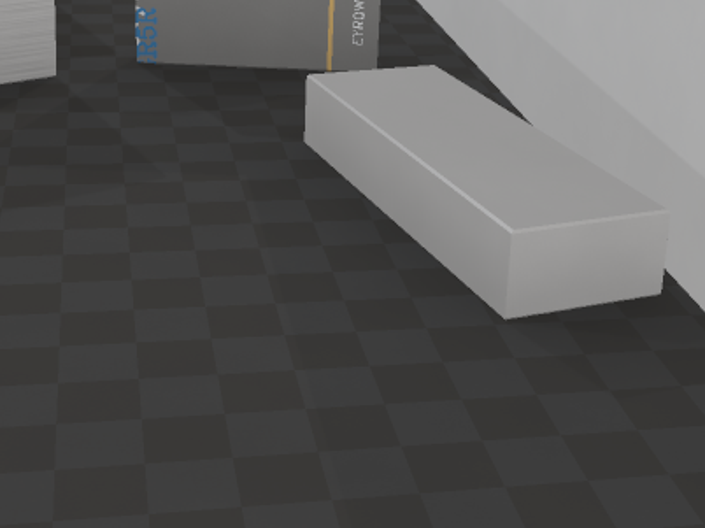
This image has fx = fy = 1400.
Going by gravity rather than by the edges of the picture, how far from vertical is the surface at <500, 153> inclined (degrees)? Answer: 90
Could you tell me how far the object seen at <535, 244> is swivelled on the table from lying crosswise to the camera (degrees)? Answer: 67
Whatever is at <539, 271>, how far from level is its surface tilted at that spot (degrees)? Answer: 90
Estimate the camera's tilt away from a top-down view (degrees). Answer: 66
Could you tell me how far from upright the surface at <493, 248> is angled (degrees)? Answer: 0
